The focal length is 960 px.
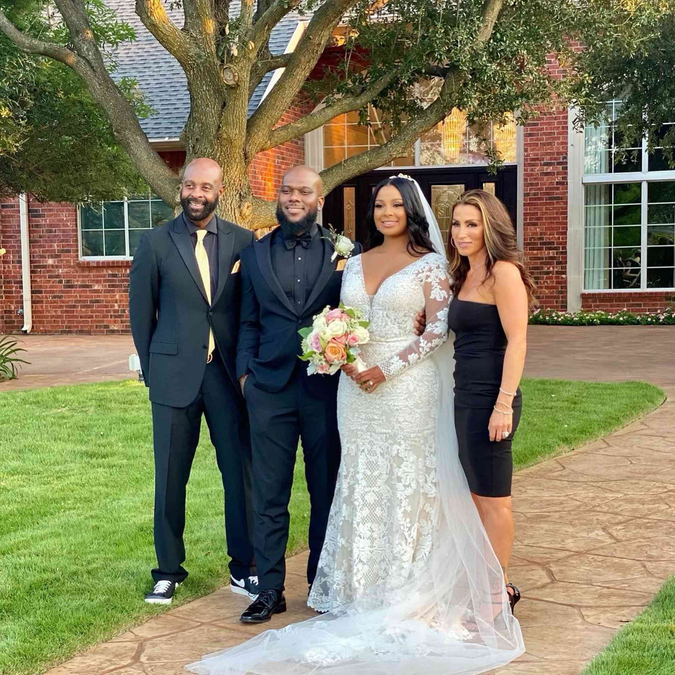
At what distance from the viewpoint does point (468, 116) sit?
983 cm

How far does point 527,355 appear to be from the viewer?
13883 millimetres

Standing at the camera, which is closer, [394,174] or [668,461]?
[668,461]

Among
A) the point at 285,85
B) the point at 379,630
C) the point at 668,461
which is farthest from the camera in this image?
the point at 285,85

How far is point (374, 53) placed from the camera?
34.1 ft

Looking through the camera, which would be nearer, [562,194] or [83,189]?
[83,189]

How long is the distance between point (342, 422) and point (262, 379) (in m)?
0.42

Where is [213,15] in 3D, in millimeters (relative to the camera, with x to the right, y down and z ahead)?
(-1174, -3058, 9156)

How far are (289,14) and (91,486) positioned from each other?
13.9m

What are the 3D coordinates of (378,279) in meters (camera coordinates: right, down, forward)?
(0.19, -0.26, 4.33)

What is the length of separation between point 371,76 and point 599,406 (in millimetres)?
4225

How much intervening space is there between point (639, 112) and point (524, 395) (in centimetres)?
472

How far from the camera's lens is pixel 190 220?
4.68 metres

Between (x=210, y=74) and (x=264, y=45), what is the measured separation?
4.37 ft

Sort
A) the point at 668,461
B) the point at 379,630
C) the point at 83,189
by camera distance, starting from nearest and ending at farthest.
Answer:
the point at 379,630, the point at 668,461, the point at 83,189

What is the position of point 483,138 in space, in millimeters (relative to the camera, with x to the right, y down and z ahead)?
(1748, -2393, 11578)

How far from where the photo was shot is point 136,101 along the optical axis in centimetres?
1266

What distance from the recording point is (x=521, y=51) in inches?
375

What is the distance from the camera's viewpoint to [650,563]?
5.12 metres

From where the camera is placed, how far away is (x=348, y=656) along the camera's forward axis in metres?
3.87

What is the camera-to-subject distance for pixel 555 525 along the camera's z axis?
5.91m

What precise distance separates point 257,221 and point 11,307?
1153 cm

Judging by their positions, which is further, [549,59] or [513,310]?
[549,59]
